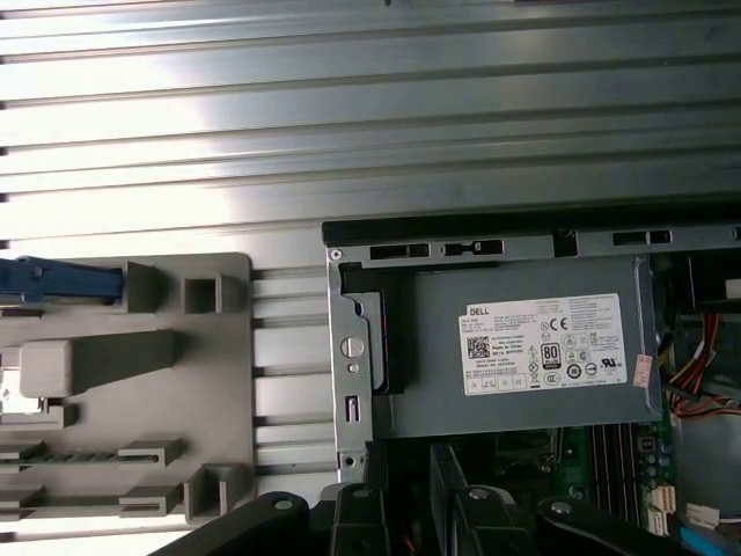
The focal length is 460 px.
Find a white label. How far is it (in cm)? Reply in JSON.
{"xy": [559, 342], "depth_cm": 21.6}
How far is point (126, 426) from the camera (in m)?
0.365
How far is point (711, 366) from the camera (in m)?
0.357
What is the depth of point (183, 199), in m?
0.379
